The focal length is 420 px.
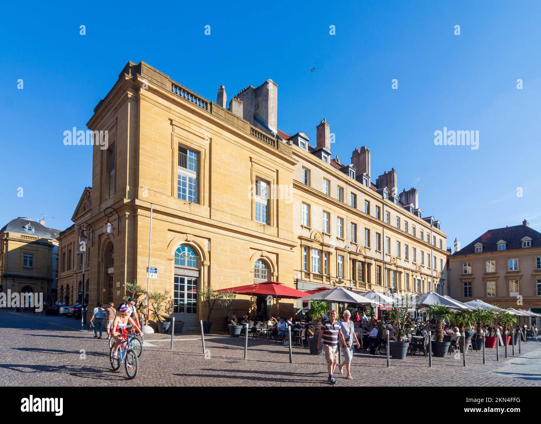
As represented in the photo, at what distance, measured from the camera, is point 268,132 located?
3250 cm

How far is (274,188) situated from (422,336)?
14.7 metres

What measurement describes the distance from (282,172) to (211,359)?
1904cm

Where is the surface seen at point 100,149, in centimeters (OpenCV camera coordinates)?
(-980, -362, 2450)

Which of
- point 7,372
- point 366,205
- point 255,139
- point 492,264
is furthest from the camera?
point 492,264

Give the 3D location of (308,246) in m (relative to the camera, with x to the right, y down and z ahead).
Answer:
(2.88, 2.65, 32.41)

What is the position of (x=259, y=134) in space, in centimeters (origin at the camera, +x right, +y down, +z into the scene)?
(-72, -523, 2873)

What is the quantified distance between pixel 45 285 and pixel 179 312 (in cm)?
5332

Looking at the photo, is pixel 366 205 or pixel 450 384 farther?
pixel 366 205

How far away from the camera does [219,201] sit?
966 inches

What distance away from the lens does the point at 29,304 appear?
189 feet

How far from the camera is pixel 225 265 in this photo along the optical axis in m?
24.3

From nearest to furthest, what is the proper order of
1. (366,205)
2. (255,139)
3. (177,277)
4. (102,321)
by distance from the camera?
(102,321) → (177,277) → (255,139) → (366,205)

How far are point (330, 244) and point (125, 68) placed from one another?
20813 millimetres

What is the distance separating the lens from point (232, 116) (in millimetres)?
26312

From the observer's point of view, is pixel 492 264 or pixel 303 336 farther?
pixel 492 264

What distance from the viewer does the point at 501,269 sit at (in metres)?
58.1

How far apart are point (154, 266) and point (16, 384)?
12.3 meters

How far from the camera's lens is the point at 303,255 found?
104ft

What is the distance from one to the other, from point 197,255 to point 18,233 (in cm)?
5322

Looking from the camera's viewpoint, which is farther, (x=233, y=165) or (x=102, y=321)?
(x=233, y=165)

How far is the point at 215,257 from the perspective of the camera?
2364cm

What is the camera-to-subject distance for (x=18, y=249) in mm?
62969
